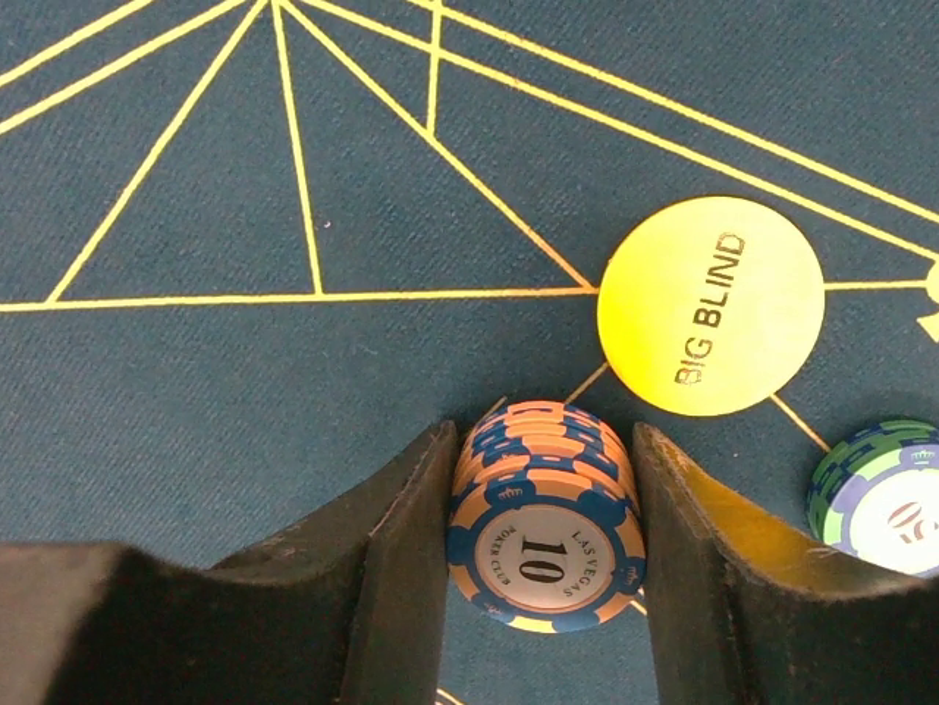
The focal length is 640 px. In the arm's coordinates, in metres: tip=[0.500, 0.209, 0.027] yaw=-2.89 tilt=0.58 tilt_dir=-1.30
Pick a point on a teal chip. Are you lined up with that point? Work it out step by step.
Teal chip: at (907, 495)
Where the gripper would land: (543, 474)
Gap right in the image ≈ 0.080 m
Gap up in the image ≈ -0.001 m
Image right, in the arm's axes = (cos(yaw), sin(yaw)) = (cos(-2.89), sin(-2.89)) = (-0.969, -0.249)
Image up, in the arm's axes = (-sin(yaw), cos(yaw)) = (0.249, -0.969)
Move = gap right × image right + gap up × image up = 0.080 × (-0.969, -0.249) + (-0.001) × (0.249, -0.969) = (-0.078, -0.019) m
Goal = tip + move = (0.500, 0.209) + (-0.078, -0.019) = (0.422, 0.190) m
Distance to move = √((-0.078)² + (-0.019)²) = 0.080 m
Lined up (within 0.02 m)? 0.080 ≥ 0.02, so no
